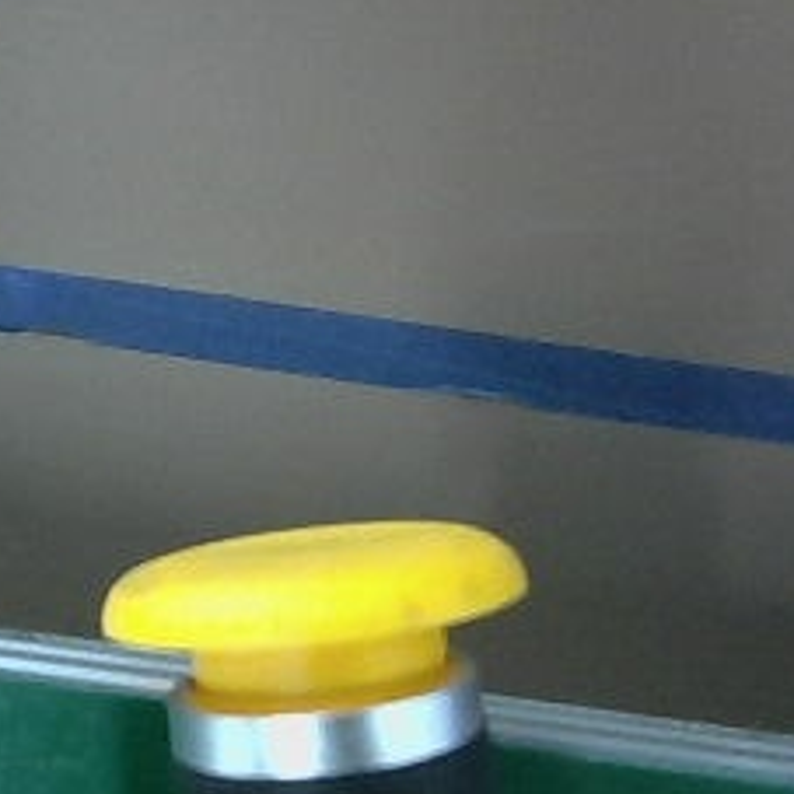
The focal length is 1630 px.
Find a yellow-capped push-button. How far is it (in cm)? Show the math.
Pixel: (313, 617)
Edges: (122, 640), (518, 596)
Apparent size = sqrt((518 - 122)**2 + (640 - 596)**2) = 398 px
Physical size ~ 3.8 cm
Depth = focal length * physical size / apparent size = 1630 * 3.8 / 398 = 15.6 cm
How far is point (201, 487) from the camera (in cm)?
24.5
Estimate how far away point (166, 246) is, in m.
0.246
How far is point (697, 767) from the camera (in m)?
0.173
